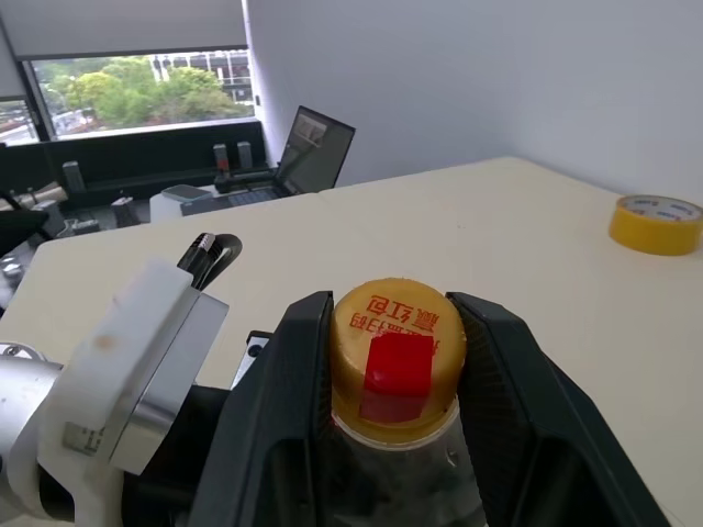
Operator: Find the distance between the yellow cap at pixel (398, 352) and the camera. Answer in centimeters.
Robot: 7.8 cm
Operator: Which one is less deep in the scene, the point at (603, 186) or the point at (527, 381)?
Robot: the point at (527, 381)
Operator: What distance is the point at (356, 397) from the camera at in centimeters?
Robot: 8.0 cm
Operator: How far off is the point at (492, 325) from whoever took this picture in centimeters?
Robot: 8.0 cm
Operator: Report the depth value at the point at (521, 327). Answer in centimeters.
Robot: 8.2 cm
